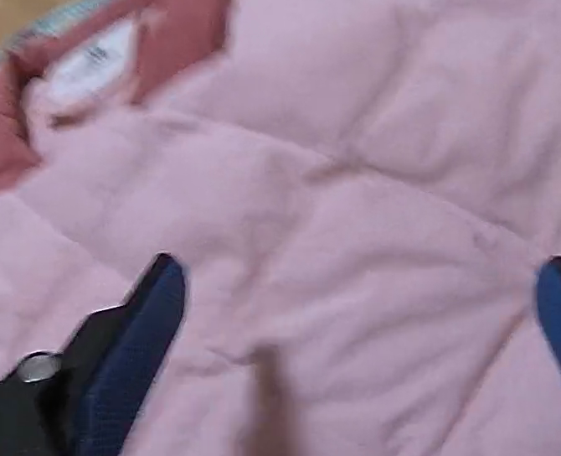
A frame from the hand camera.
- Please tell me the depth of the spot at <54, 414> as seen from the camera.
- 74 mm
- Please tell me the depth of the spot at <113, 382> as seen from the camera.
- 84 mm
- Please tell me the depth of the spot at <275, 297> as seen from the camera.
- 150 mm
- Please tell me the depth of the spot at <196, 123> as seen from the camera.
- 193 mm
